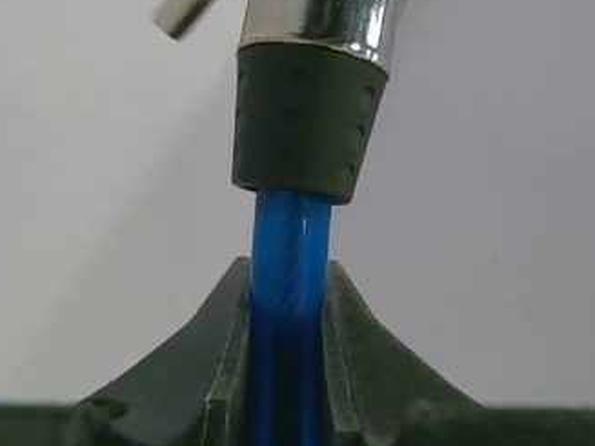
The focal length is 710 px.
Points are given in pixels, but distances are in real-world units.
straight-line distance pixel x=313, y=119 to pixel x=182, y=59	0.567 m.
pixel x=397, y=188 distance from viewpoint	0.873 m.
depth at pixel x=313, y=119	0.109 m.
pixel x=182, y=59 camera depth	0.648 m.
